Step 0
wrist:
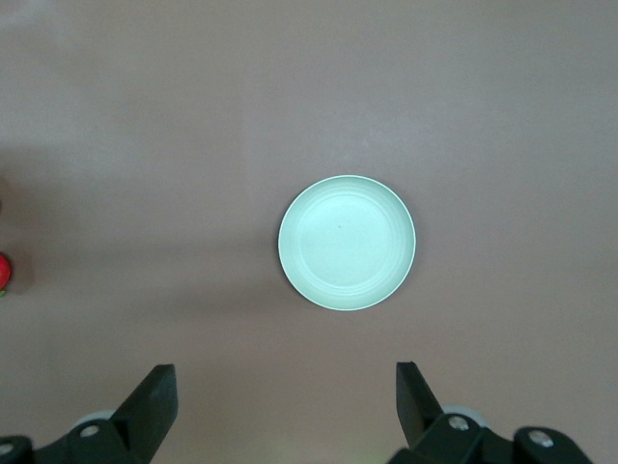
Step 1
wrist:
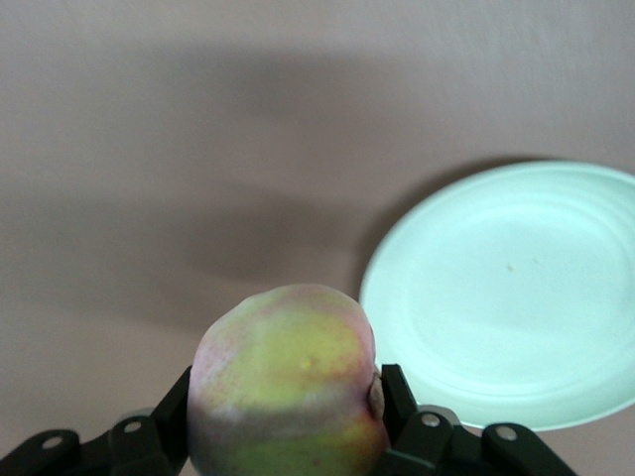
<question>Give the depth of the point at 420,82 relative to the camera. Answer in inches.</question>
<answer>9.1 inches</answer>
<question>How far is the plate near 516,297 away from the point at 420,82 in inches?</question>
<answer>6.5 inches</answer>
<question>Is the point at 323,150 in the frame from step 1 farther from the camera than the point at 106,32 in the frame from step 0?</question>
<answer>no</answer>
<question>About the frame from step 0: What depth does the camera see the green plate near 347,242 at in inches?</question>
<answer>24.6 inches</answer>
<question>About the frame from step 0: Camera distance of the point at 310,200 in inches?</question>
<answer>24.0 inches</answer>
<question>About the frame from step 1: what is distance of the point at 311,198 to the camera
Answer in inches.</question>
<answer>10.8 inches</answer>
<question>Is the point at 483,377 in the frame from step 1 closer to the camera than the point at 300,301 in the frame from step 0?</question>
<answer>yes</answer>
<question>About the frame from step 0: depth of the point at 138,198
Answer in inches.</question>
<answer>24.5 inches</answer>
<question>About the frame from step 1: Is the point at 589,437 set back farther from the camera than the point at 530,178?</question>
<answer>yes</answer>
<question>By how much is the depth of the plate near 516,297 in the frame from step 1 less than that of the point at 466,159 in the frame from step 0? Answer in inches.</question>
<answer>13.2 inches</answer>
